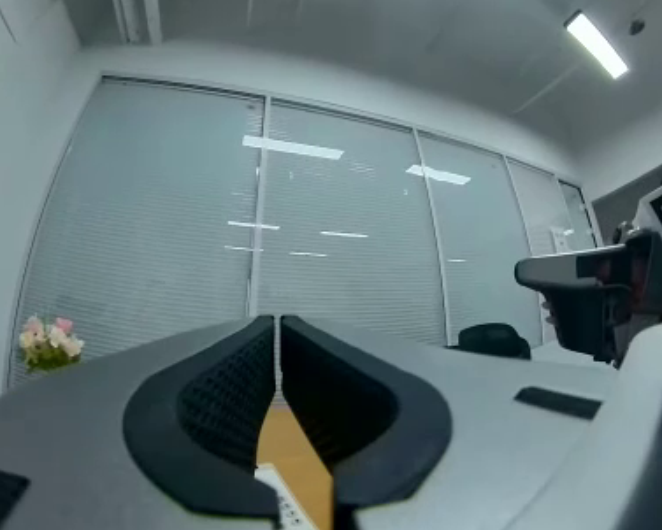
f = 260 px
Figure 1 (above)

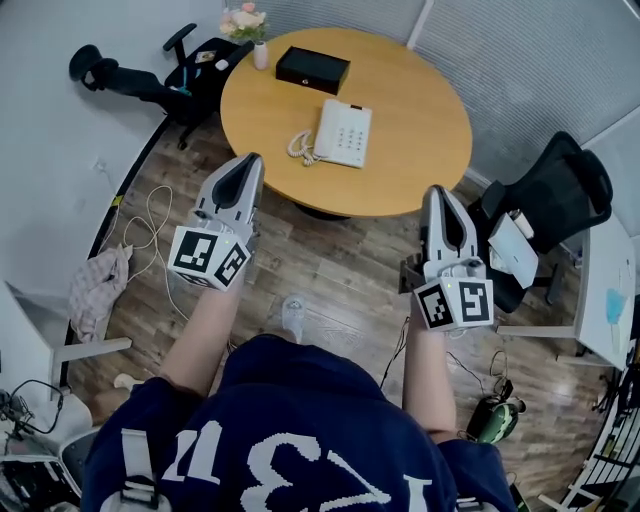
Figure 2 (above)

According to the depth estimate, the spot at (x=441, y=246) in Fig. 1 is 1.68 m from the camera.
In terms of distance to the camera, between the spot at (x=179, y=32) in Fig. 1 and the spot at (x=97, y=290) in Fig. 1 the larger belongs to the spot at (x=179, y=32) in Fig. 1.
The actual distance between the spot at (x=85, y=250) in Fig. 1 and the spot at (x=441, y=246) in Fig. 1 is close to 1.95 m.
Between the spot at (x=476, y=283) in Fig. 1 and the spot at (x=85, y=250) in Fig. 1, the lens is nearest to the spot at (x=85, y=250) in Fig. 1.
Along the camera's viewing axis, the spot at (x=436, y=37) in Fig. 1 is 1.98 m out.
